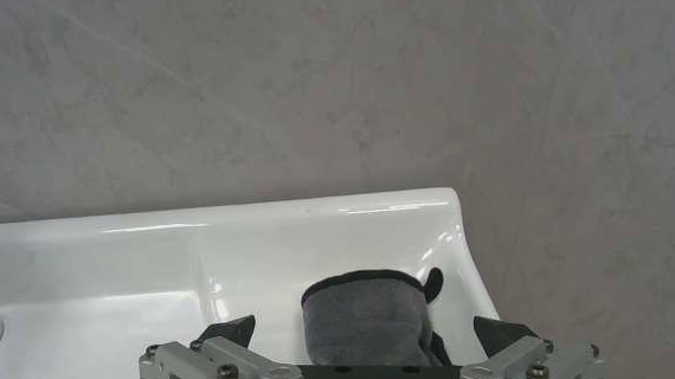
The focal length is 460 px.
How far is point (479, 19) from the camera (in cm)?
32.7
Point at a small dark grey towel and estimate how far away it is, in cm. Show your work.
Position in the image: (365, 316)
Edges: (305, 319), (429, 317)
Span in pixels = √((429 − 305)² + (319 − 317)²) = 124 px
Physical span ≈ 8.5 cm
Depth = focal length × physical span ÷ span in pixels = 460 × 8.5 ÷ 124 = 31.5 cm
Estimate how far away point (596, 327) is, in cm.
58.3
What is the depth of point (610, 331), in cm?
59.3
